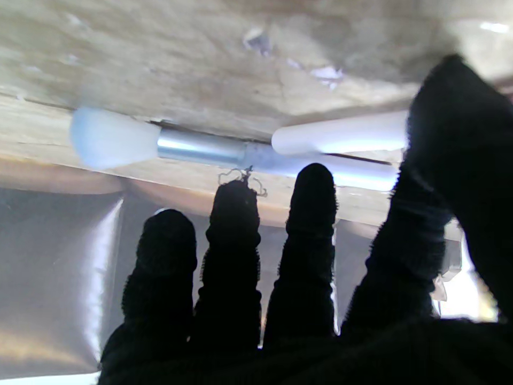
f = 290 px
the white-handled brush at <114, 140> span across (inches):
1.0
